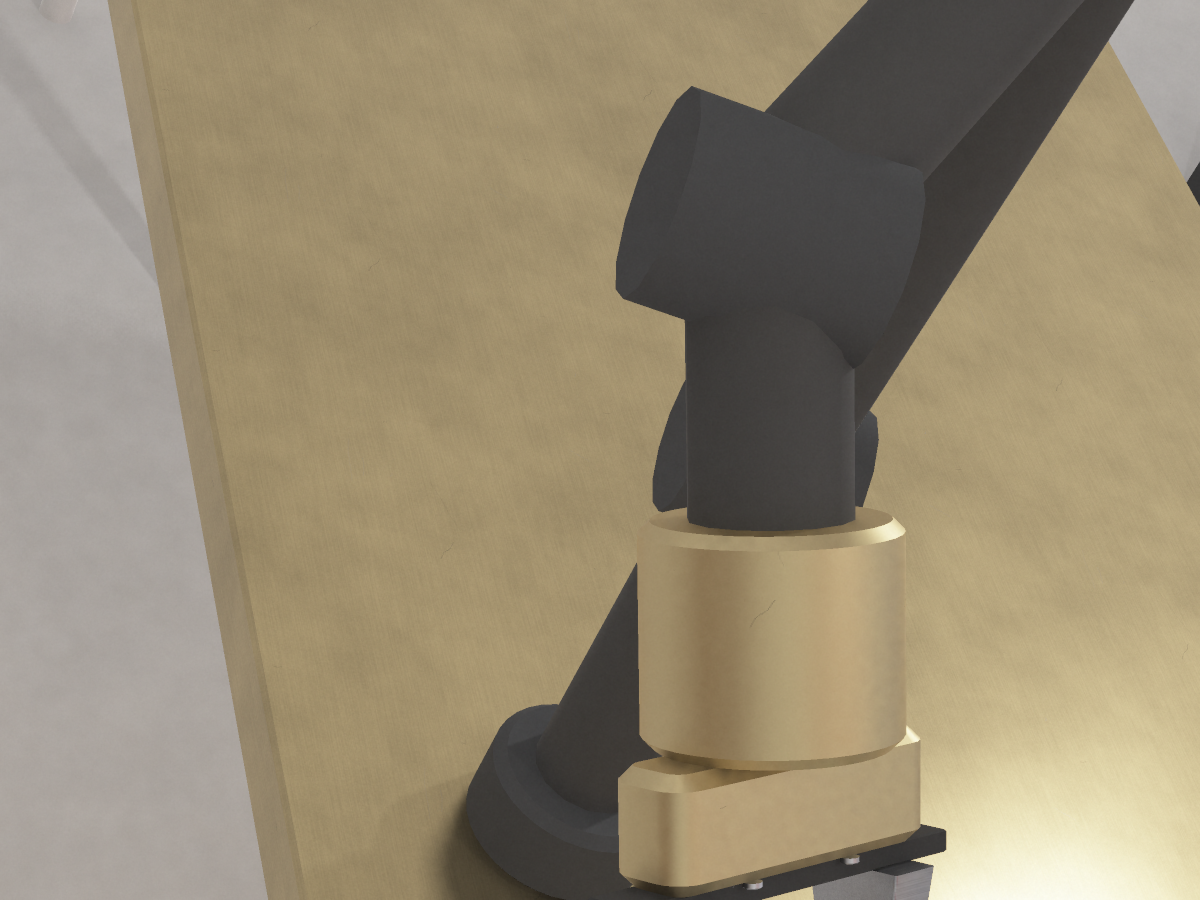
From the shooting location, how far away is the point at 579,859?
3.647ft

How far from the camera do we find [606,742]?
1.097 m

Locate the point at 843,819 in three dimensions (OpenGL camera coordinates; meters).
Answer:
(0.060, -0.091, -0.778)

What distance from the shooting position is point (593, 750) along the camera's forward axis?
1.101 metres

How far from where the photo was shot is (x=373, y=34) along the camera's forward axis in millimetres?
1510

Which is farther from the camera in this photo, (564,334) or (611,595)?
(564,334)

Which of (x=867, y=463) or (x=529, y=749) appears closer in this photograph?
(x=867, y=463)

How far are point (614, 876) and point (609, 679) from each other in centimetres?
8.2

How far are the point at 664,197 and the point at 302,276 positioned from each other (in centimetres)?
61.5

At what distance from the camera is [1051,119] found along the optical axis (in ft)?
3.024

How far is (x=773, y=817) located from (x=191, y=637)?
1458 mm

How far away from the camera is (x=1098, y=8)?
2.912ft

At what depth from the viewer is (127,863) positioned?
2008mm

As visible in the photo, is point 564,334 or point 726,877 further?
point 564,334

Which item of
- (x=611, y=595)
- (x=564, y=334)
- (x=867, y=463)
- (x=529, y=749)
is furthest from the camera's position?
(x=564, y=334)

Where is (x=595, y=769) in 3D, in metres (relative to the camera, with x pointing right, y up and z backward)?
(-0.002, -0.112, -1.105)

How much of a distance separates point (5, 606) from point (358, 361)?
88.4cm

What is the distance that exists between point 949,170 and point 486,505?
39.3cm

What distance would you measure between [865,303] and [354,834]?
1.421ft

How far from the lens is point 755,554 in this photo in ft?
2.427

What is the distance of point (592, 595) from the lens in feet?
4.143

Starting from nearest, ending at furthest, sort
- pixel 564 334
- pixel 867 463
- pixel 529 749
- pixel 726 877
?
pixel 726 877 → pixel 867 463 → pixel 529 749 → pixel 564 334

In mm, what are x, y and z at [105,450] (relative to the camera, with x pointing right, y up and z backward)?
(-358, 0, -2292)
